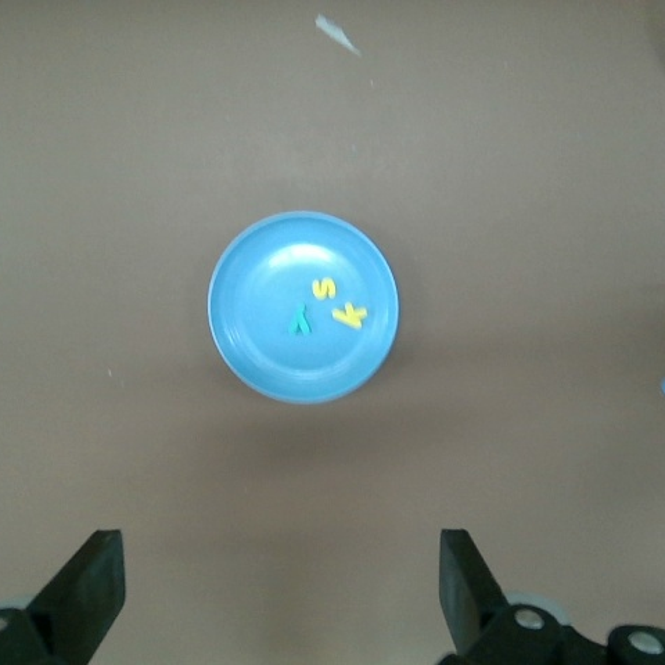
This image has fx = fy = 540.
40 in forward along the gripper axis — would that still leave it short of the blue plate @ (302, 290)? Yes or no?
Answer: No
